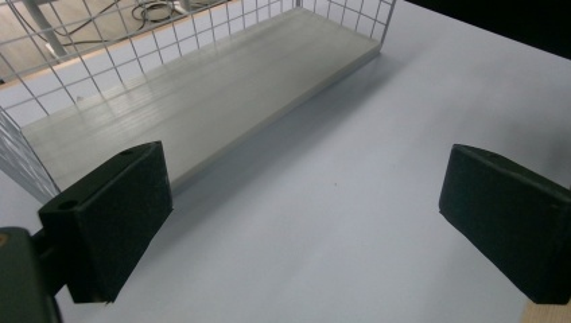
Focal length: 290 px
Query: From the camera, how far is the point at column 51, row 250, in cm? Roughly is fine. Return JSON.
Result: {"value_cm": 6}
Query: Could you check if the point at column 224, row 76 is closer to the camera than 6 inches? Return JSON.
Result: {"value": false}
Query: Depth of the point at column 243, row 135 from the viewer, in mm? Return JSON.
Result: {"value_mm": 274}
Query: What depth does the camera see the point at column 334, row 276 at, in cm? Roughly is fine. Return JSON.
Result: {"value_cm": 21}
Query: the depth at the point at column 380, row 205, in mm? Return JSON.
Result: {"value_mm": 247}
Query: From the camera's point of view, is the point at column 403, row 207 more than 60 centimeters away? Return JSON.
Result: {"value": false}
